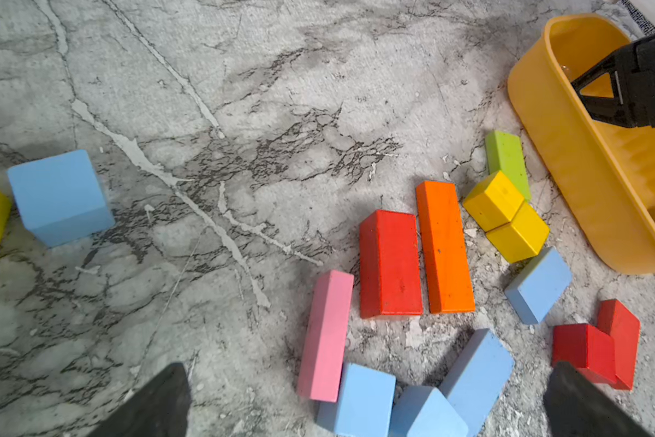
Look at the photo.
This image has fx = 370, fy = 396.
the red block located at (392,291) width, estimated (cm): 4
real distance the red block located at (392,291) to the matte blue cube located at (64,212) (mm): 163
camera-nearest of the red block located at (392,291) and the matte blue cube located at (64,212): matte blue cube
